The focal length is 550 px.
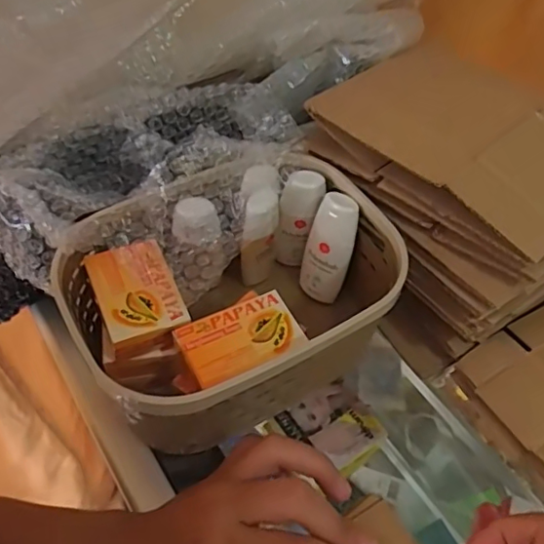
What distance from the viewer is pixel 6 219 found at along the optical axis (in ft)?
1.21

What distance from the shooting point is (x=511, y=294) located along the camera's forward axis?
366 mm

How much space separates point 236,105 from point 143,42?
8.0cm

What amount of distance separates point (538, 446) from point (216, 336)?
0.746 feet

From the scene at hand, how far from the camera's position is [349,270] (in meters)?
0.43

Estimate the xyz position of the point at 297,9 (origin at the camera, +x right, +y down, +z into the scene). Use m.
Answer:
(0.020, -0.199, 0.421)

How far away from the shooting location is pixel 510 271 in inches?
14.12

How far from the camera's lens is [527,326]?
1.359 ft

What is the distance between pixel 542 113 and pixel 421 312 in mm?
175

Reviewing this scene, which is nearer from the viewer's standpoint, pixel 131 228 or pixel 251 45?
pixel 131 228

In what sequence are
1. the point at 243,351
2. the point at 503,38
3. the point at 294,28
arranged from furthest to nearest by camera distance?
1. the point at 503,38
2. the point at 294,28
3. the point at 243,351

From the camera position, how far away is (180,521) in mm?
295

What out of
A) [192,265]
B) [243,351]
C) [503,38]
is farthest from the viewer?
[503,38]

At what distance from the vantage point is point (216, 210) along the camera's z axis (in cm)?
38.6

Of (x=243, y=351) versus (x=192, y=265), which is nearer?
(x=243, y=351)

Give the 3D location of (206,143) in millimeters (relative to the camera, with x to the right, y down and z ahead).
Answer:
(-44, -86, 374)

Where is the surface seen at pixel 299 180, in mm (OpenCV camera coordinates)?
(20, -67, 409)

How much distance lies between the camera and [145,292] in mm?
366

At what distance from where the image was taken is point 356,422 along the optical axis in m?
0.54

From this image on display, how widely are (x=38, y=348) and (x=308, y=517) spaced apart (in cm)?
70.3

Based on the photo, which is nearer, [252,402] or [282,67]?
[252,402]

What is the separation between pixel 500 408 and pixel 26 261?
13.54 inches

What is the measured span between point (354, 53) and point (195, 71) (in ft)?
0.43
